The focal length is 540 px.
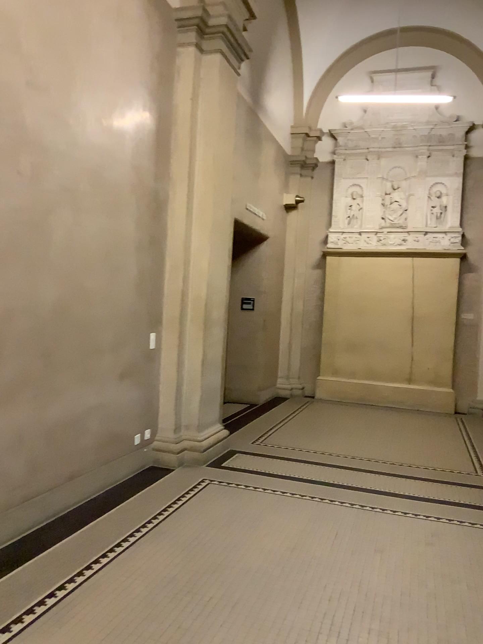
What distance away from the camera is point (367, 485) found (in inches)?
181

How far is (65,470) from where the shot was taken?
3.77 metres

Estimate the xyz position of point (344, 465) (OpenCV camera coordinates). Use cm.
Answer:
(95, 135, 499)

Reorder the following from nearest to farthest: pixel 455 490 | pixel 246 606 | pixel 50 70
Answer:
pixel 246 606 < pixel 50 70 < pixel 455 490

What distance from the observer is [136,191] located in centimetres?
455

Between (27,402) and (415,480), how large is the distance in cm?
331

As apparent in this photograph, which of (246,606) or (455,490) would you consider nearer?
(246,606)

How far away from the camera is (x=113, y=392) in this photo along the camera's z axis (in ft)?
14.4

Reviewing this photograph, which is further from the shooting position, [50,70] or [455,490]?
[455,490]

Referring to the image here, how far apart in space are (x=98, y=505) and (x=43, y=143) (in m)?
2.52

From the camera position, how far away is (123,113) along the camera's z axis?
426 cm

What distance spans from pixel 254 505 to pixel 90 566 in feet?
4.64

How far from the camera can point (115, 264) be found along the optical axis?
4285mm

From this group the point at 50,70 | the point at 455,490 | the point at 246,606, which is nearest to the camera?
the point at 246,606

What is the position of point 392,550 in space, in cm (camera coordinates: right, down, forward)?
(95, 146, 339)

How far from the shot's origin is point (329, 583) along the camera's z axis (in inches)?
116

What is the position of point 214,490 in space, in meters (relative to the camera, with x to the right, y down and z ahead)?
(-0.23, 1.38, 4.33)

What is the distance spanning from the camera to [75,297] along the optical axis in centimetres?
378

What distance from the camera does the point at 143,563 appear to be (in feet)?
10.0

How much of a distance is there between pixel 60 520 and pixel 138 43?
3.77 metres

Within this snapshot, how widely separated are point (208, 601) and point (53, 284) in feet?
7.01

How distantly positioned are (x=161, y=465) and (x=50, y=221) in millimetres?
2466
